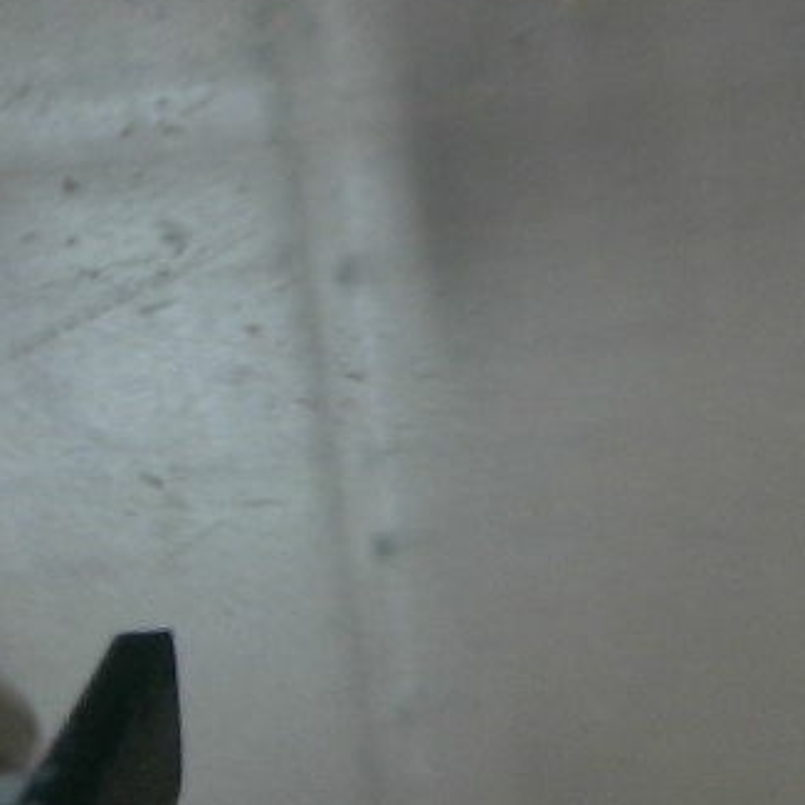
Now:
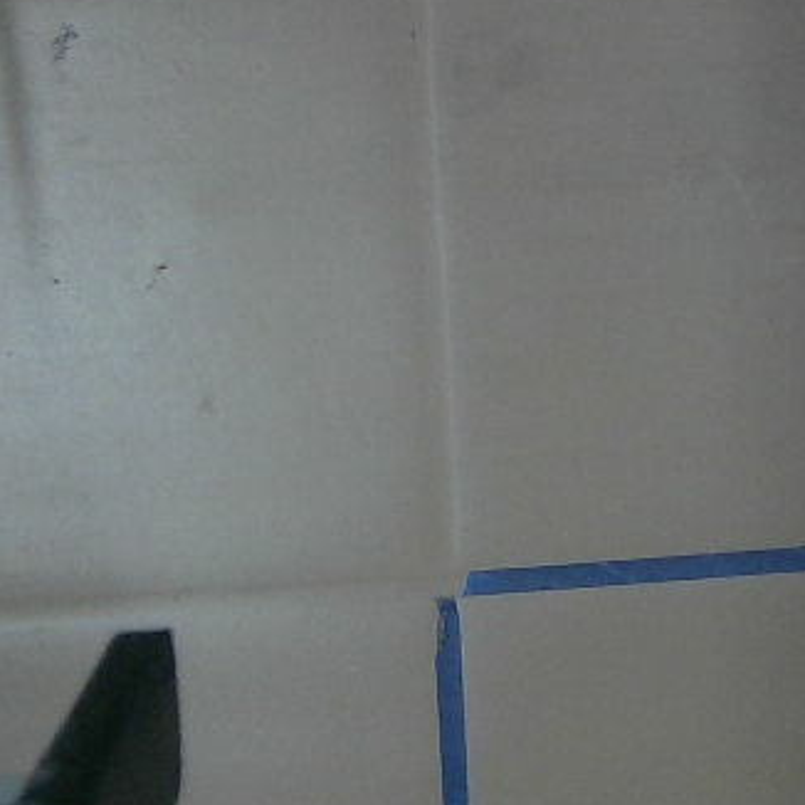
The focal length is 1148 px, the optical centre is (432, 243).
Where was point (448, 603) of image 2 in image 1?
out of view
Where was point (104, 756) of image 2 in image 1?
on the gripper
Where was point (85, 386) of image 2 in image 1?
out of view
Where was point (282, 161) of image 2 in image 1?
out of view
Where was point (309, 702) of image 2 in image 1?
out of view
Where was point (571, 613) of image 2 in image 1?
out of view
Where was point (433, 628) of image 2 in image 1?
out of view
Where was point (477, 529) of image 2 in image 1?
out of view
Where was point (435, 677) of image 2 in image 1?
out of view
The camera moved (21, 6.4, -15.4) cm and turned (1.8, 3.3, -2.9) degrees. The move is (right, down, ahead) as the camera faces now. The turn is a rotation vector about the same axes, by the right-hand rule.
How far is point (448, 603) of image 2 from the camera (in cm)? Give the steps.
Match in image 1: out of view, so can't triangulate
Depth by eye ≈ 41.4 cm
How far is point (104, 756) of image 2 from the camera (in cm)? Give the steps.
Match in image 1: it moves with the camera, so can't triangulate
Depth by eye ≈ 11.6 cm
